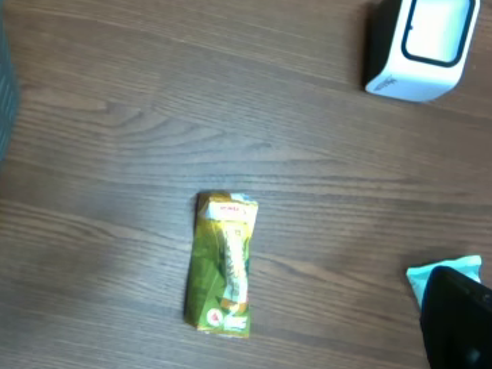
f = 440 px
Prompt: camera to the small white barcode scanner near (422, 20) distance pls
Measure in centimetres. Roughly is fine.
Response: 47 centimetres.

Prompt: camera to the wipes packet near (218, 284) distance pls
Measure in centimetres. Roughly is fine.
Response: 42 centimetres.

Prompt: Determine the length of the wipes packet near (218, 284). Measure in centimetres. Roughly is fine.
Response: 13 centimetres.

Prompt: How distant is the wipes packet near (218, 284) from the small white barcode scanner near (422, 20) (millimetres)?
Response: 348 millimetres.

